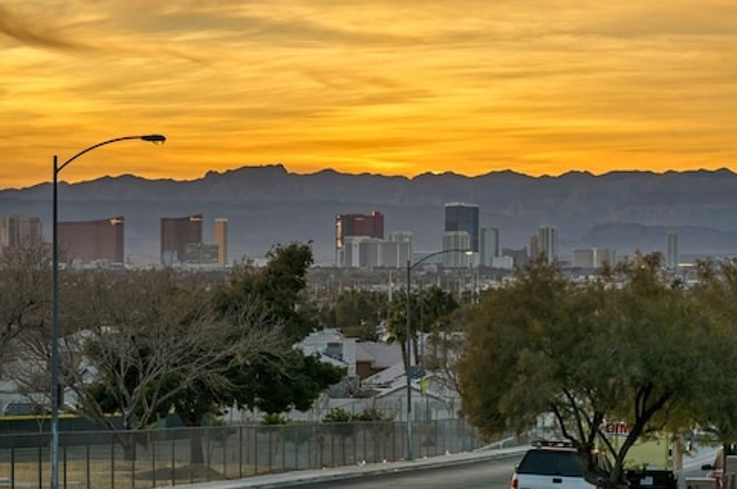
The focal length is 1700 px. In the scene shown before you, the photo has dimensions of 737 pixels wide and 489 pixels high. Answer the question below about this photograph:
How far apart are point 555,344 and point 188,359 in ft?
110

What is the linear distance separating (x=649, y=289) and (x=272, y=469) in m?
29.7

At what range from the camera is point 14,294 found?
172ft

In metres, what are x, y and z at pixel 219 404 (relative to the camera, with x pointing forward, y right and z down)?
(67.74, -5.95, 6.38)

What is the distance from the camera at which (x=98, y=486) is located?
48.2m

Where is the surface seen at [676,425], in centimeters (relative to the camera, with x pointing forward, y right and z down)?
(3400, 613, 361)

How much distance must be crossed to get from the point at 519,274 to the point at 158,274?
125 ft

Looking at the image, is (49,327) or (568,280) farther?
(49,327)

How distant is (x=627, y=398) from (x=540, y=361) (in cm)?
240

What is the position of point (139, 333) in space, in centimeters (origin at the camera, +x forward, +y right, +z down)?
(6261, -845, 331)

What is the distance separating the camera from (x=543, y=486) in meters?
34.6

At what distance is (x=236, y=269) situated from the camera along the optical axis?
243ft

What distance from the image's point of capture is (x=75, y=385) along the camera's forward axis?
202 feet

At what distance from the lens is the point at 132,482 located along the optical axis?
49688mm

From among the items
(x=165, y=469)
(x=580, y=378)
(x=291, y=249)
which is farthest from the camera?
(x=291, y=249)

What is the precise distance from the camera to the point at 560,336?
31466 mm

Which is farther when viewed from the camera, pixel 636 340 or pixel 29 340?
pixel 29 340

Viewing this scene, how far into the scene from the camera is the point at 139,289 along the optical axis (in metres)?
65.4

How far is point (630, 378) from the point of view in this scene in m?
30.9

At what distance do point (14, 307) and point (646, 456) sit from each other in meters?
18.5

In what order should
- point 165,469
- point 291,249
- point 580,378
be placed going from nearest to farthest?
point 580,378, point 165,469, point 291,249

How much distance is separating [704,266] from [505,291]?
71.8ft

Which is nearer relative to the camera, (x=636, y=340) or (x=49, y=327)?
(x=636, y=340)
